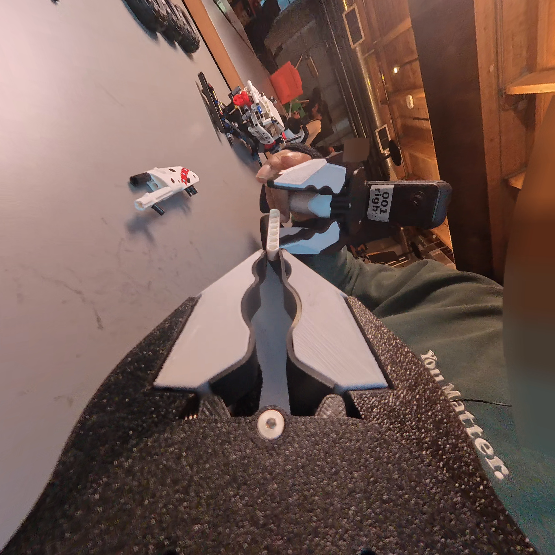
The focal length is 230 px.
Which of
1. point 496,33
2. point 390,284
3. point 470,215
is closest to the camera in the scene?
point 390,284

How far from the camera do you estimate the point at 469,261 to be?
453.1 centimetres

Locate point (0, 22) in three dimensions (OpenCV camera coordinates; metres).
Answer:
(-0.154, -0.141, 0.129)

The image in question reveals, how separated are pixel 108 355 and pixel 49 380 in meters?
0.02

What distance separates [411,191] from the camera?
234 millimetres

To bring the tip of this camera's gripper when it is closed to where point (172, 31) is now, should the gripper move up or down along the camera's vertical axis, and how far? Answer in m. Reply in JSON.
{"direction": "up", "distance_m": 0.329}

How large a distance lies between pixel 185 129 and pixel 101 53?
9.3 cm

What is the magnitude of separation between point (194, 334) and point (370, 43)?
7.29 m

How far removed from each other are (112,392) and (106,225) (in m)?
0.12

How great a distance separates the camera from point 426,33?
2964 mm

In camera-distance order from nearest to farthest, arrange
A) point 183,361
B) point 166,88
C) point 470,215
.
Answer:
point 183,361 → point 166,88 → point 470,215

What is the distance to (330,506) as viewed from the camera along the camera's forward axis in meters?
0.04

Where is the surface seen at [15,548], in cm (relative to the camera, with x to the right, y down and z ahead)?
(-4.4, 4.6, 3.9)

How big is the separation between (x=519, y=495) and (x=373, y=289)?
30.3cm

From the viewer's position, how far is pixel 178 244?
0.19 m

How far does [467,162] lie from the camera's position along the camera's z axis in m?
3.55

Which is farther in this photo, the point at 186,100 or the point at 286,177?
the point at 186,100

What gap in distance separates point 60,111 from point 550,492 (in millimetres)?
441

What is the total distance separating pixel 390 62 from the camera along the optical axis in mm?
4862

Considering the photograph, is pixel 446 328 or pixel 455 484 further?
pixel 446 328

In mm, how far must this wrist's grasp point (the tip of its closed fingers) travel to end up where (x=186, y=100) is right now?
302

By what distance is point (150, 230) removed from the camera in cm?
16.9

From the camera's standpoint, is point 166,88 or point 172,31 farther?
point 172,31

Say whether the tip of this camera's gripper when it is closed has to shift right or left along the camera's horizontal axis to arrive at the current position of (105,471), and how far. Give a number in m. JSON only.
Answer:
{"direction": "left", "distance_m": 0.035}

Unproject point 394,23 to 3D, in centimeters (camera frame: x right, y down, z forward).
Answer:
(214.6, -465.6, 427.4)

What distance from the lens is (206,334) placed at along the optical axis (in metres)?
0.08

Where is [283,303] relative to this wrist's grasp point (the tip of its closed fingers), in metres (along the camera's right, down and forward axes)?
(0.009, 0.054, 0.192)
